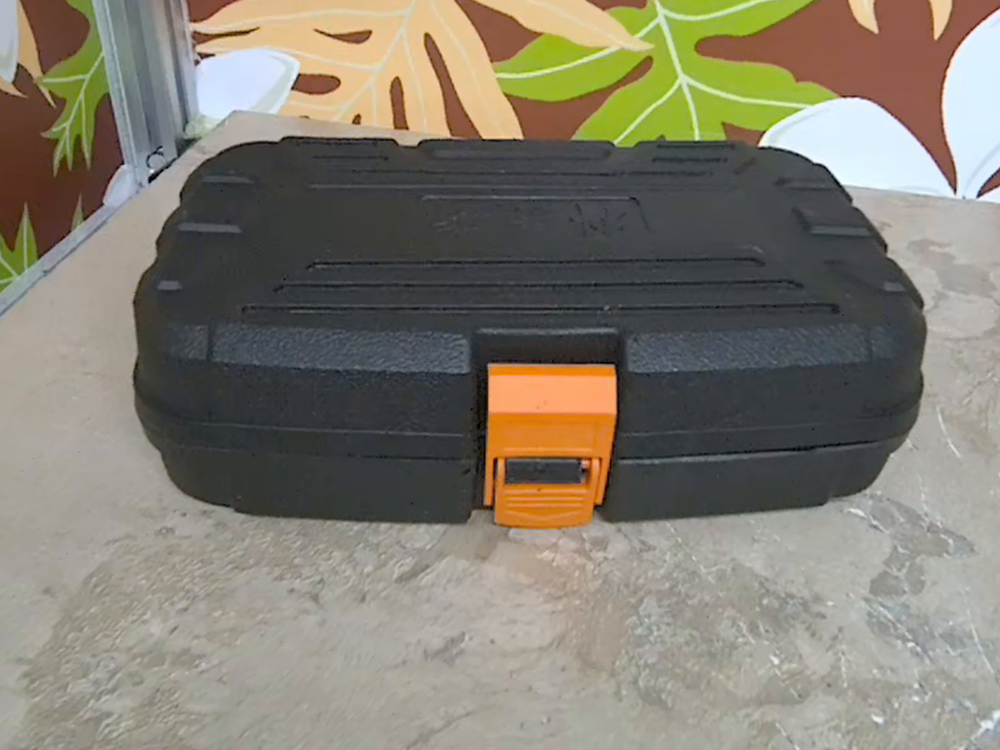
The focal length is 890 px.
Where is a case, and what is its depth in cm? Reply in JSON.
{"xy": [364, 267], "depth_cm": 27.0}
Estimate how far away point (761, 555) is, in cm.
27.3
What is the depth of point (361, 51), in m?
0.520
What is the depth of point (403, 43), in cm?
51.3
